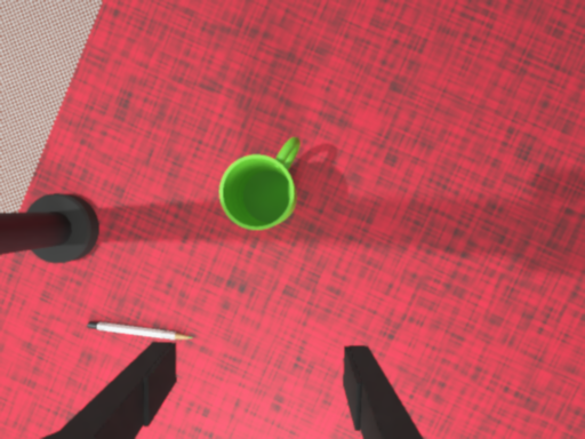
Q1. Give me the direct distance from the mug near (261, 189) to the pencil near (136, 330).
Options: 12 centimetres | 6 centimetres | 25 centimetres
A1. 25 centimetres

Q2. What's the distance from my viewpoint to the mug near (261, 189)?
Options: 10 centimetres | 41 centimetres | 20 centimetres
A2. 41 centimetres

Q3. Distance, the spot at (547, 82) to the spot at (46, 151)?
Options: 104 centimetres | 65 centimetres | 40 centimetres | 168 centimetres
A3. 65 centimetres

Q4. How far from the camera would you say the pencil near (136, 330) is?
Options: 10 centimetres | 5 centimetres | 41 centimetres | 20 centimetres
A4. 41 centimetres

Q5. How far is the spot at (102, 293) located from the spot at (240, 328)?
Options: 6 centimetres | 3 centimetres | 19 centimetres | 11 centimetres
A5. 19 centimetres

